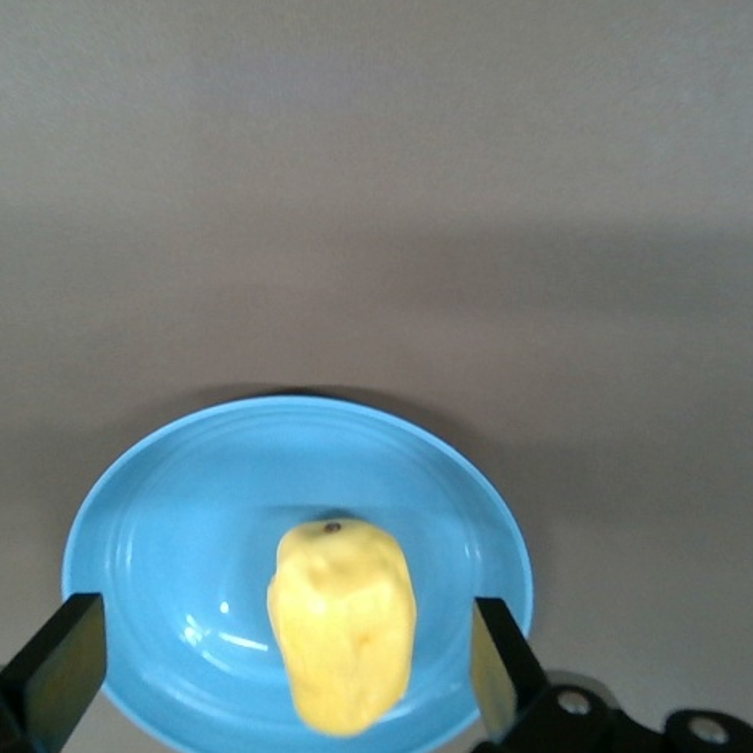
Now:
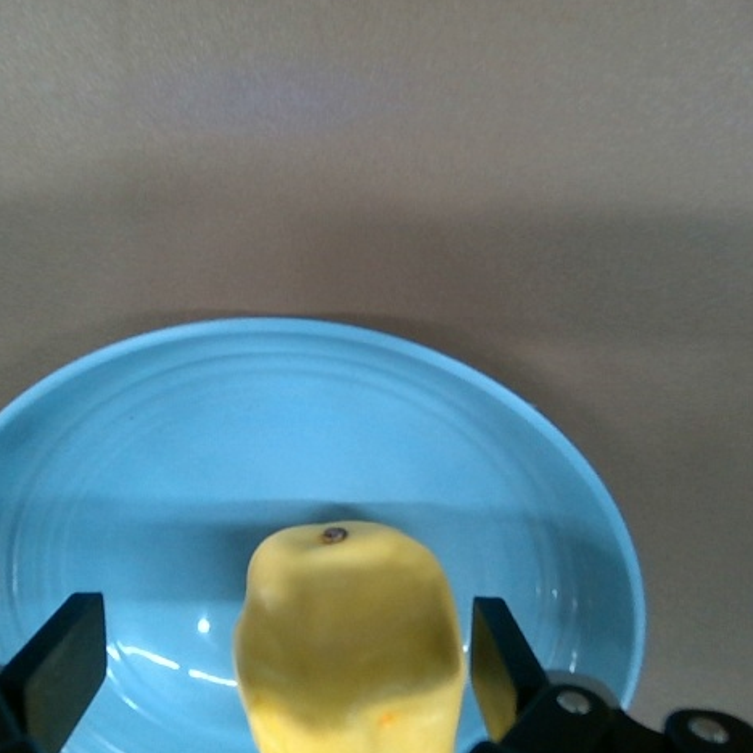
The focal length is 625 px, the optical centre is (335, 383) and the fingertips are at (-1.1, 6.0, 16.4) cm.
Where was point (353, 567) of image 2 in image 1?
[343, 546]
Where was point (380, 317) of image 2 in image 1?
[366, 391]
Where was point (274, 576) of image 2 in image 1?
[294, 554]
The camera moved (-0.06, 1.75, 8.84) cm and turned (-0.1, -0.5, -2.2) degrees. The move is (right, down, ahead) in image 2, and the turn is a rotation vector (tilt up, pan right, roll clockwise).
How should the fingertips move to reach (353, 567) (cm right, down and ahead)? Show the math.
Match in image 1: (343, 546)
Lens distortion: small
With the camera's turn undone = (343, 546) rotated by (0.1, 0.5, 2.2) degrees = (342, 545)
Shift in y = 545 - 567 = -22 px
Pixels from centre = 545 - 383 = 162 px
Depth = (focal length × move down - pixels from centre × move ahead) / shift = (625 × 1.75 - 162 × 8.84) / (-22) = (1093.75 - 1432.08) / (-22) = -338.33 / (-22) = 15.4 cm
Right of the camera = (x - centre x) × depth / focal length = (353 - 335) × 15.4 / 625 = 0.4 cm
Down from the camera = (y - centre y) × depth / focal length = (567 - 383) × 15.4 / 625 = 4.5 cm
From the fingertips = (right, down, depth) - fingertips = (0.4, 4.5, 15.4) - (-1.1, 6.0, 16.4) = (1.5, -1.5, -1.0) cm
Between the fingers? maybe
